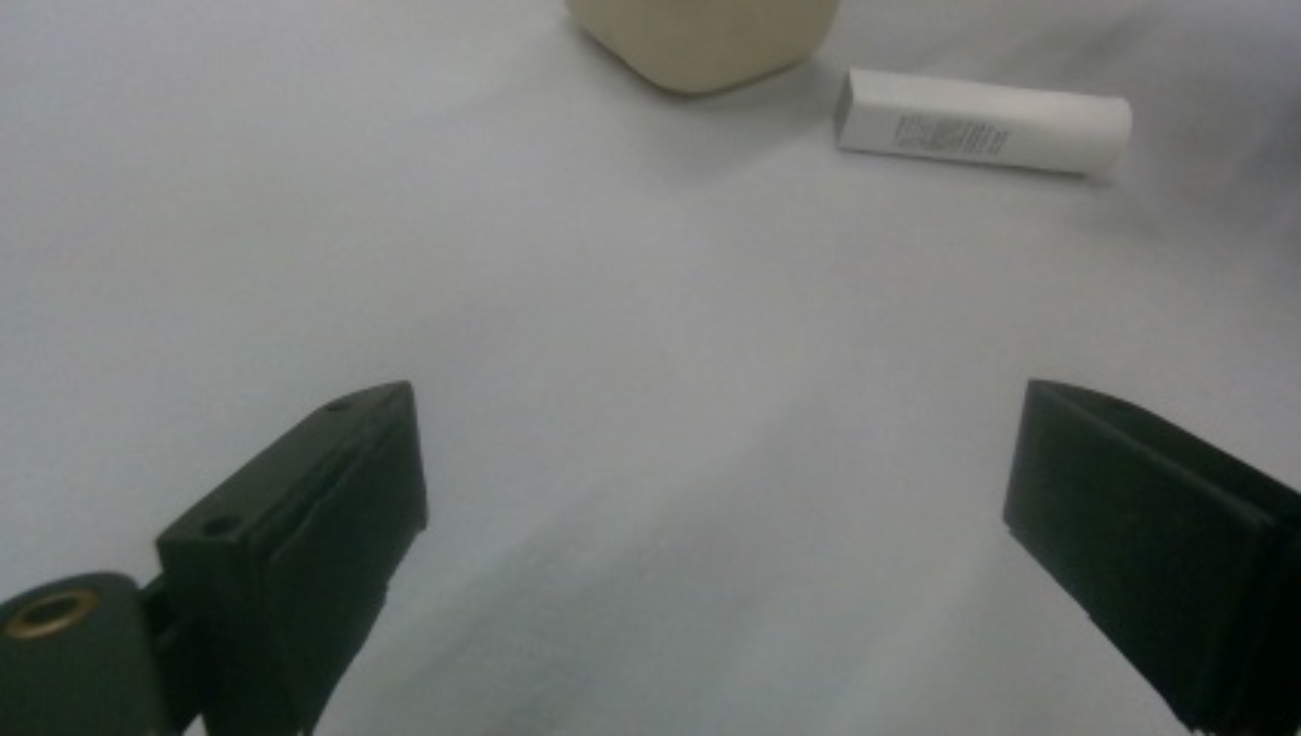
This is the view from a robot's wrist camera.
check: width of the tube at (x=983, y=124) < 1 cm? Yes or no?
no
What is the longest measurement of the tube at (x=983, y=124)?
It's about 9.2 cm long.
Estimate the camera's range to the cup at (x=707, y=38).
20.4 cm from the camera.
Depth to the tube at (x=983, y=124), please.
Estimated at 20.8 cm.
